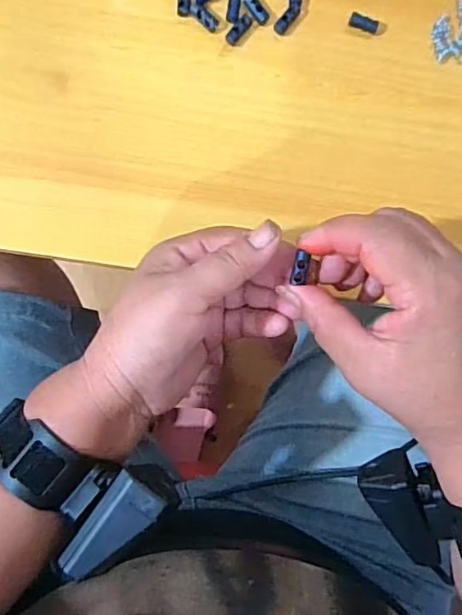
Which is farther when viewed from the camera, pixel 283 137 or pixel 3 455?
pixel 283 137

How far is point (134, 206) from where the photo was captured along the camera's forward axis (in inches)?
14.04

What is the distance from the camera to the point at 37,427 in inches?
10.14

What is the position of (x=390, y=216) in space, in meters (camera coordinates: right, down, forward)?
(0.073, -0.040, 0.265)

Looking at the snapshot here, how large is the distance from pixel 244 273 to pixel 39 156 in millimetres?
177

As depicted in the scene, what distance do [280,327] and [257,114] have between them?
0.480 feet

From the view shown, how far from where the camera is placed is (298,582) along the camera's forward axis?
10.89 inches

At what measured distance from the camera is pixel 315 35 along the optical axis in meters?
0.373

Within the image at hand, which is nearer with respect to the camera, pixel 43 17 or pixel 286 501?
pixel 43 17

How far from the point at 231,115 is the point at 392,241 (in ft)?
0.545

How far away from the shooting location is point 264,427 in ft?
1.555

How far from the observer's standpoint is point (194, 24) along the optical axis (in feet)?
1.198

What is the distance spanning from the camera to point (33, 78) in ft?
1.180

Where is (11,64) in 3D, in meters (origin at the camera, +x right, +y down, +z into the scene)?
(-0.137, -0.150, 0.358)

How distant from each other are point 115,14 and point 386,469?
324mm

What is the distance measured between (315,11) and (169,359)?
25.0cm

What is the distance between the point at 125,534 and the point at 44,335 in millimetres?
187

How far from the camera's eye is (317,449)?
419 mm

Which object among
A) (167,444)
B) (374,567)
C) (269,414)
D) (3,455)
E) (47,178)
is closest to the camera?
(3,455)

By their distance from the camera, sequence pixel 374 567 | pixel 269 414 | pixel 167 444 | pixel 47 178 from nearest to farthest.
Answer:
pixel 47 178
pixel 374 567
pixel 269 414
pixel 167 444

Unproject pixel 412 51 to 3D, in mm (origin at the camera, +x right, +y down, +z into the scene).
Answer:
(114, -160, 378)

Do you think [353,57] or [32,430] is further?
[353,57]

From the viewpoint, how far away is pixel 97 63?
364 millimetres
